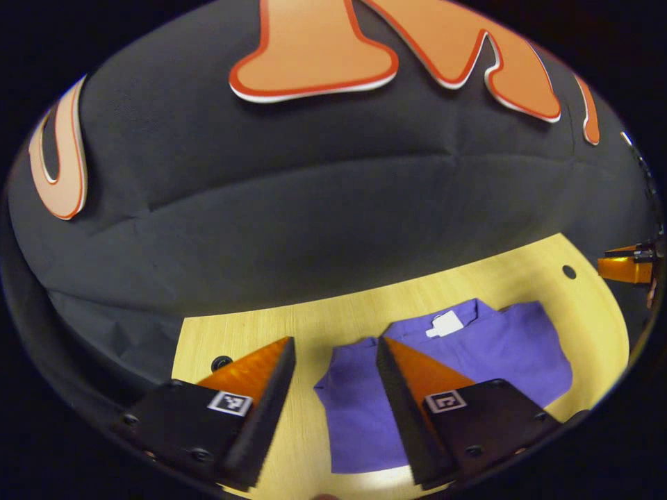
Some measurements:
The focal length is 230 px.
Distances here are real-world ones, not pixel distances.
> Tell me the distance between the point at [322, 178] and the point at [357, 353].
About 29.8 centimeters
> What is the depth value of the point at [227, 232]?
About 22.7 centimeters
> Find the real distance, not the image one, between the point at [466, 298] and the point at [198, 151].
About 47.9 centimeters
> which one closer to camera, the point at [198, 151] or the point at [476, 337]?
The point at [198, 151]
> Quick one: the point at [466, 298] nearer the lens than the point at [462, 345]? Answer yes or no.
No
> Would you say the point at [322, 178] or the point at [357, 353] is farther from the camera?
The point at [357, 353]
